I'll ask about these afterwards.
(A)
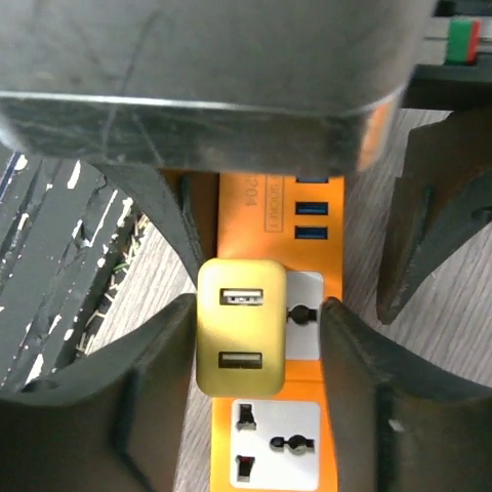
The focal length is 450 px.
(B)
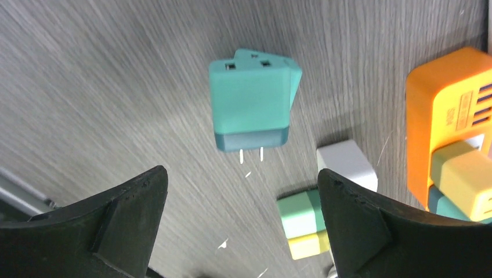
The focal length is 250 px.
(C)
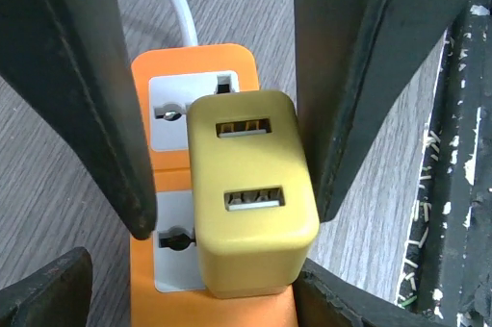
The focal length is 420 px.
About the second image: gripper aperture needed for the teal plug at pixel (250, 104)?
4.1 cm
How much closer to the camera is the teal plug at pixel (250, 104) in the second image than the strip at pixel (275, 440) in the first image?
4.0 cm
